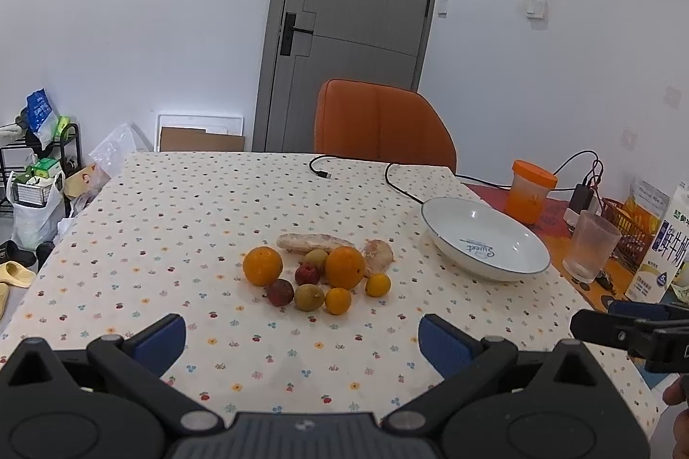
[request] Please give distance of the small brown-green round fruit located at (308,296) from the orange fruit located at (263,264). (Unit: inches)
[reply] 2.1 inches
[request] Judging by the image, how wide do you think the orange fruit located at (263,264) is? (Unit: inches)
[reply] 1.5 inches
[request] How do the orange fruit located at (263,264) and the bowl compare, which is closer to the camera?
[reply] the orange fruit
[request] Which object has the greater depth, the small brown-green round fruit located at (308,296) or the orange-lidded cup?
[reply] the orange-lidded cup
